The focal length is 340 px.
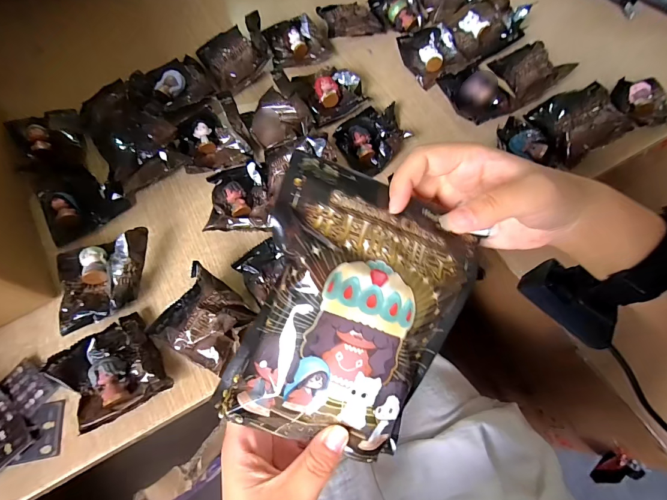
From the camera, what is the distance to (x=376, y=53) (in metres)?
0.500

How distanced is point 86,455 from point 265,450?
0.635 ft

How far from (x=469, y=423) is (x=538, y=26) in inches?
24.38

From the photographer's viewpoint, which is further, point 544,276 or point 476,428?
point 476,428

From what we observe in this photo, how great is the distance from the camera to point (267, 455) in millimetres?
217

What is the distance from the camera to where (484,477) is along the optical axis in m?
0.359

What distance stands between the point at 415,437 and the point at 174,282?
0.319 meters

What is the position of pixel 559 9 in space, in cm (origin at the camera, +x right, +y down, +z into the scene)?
(36.7, -39.1, 55.7)

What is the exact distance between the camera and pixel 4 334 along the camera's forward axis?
0.333 m

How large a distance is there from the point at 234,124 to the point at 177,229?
13.8 cm

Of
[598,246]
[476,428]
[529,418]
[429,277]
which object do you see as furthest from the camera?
[529,418]

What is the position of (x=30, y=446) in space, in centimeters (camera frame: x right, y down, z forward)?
(-26.1, 17.0, 29.5)

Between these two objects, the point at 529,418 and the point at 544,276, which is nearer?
the point at 544,276

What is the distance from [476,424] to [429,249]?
28.5 centimetres

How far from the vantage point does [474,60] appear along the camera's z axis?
0.480m

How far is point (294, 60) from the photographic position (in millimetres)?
479

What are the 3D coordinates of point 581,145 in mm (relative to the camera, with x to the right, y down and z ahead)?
(290, -122, 400)

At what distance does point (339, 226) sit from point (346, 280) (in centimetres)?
3.2

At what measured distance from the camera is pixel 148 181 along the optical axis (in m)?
0.384

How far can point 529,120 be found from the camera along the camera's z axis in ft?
1.392

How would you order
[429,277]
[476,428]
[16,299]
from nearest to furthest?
[429,277]
[16,299]
[476,428]

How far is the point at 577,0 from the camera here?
0.552m

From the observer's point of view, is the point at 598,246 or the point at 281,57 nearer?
the point at 598,246
